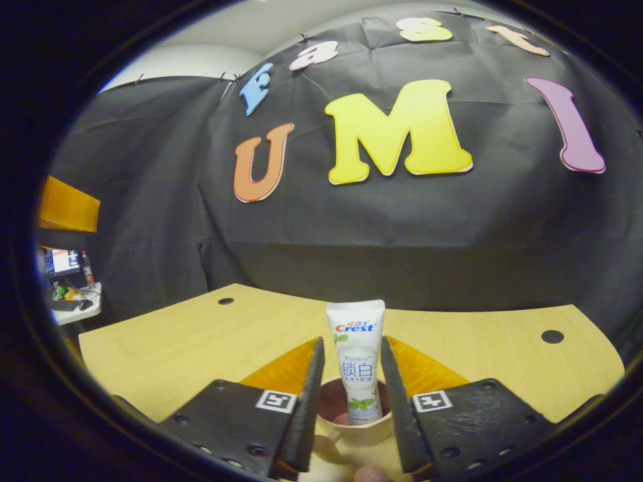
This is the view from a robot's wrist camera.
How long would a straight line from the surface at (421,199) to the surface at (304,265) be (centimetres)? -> 35.6 centimeters.
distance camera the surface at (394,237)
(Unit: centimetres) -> 45.3 centimeters.
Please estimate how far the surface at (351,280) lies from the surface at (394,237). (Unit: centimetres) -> 15.9 centimeters.
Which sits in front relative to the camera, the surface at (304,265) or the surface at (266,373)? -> The surface at (266,373).
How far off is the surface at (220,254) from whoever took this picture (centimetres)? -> 84.6 centimeters.
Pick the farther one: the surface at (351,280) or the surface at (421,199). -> The surface at (351,280).
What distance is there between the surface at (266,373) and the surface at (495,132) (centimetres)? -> 56.8 centimeters.
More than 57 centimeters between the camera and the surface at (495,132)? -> No.
